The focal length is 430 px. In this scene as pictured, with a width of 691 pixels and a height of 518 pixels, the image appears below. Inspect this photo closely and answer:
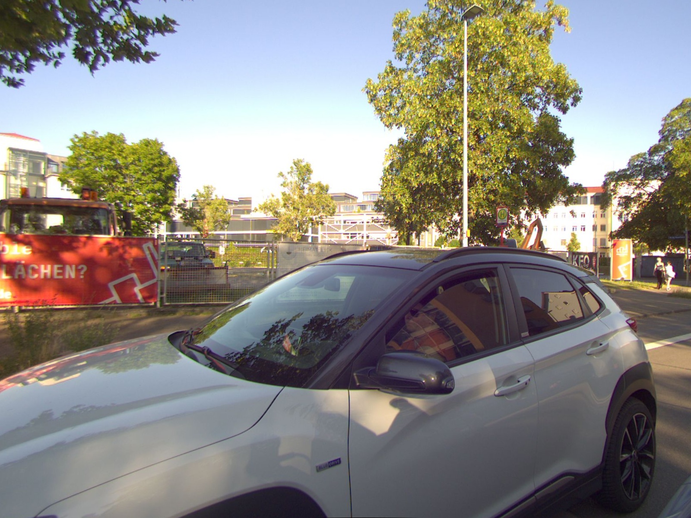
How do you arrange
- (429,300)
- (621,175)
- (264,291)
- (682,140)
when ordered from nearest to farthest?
(264,291), (429,300), (682,140), (621,175)

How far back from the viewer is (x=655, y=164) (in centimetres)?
3520

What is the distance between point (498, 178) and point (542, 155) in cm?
351

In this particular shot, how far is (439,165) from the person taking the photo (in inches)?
644

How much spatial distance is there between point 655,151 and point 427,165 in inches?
1183

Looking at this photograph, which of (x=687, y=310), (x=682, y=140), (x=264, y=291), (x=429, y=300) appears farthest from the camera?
(x=682, y=140)

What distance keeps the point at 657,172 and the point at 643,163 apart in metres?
2.91

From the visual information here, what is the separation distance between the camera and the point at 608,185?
3859cm

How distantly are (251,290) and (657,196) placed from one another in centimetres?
4551

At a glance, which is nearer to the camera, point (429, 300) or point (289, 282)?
point (289, 282)

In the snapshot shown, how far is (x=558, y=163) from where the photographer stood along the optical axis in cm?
1641

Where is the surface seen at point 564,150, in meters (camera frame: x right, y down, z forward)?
(7.80, -3.70, 14.82)

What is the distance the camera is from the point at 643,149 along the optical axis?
37447mm

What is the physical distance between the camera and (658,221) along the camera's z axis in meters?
38.6

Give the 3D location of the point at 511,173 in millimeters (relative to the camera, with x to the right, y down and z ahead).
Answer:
(7083, -3523, 17907)

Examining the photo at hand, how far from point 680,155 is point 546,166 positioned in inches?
355

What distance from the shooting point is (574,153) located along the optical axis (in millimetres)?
14706

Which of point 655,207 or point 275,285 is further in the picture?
point 655,207

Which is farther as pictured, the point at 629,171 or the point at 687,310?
the point at 629,171

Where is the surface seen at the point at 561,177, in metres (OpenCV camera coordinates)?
(8.31, -3.01, 16.01)

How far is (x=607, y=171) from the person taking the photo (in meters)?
38.8

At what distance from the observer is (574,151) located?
14.7m

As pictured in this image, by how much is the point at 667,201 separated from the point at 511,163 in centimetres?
3723
